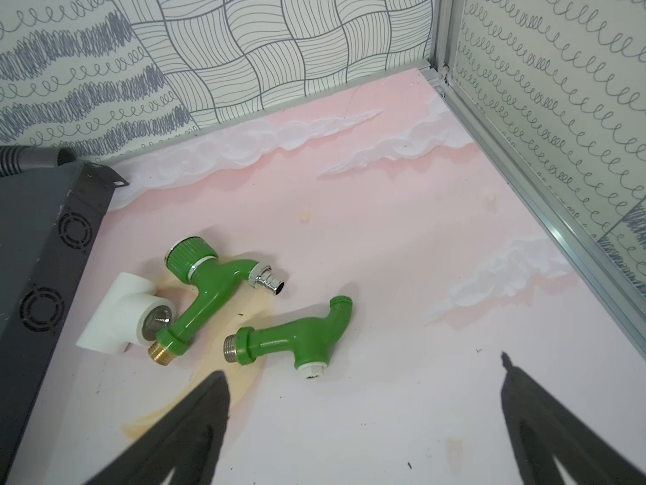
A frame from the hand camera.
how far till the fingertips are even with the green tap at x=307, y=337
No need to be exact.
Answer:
11cm
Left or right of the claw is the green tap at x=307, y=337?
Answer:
left
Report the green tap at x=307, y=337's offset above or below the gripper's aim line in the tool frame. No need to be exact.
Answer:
down 9cm
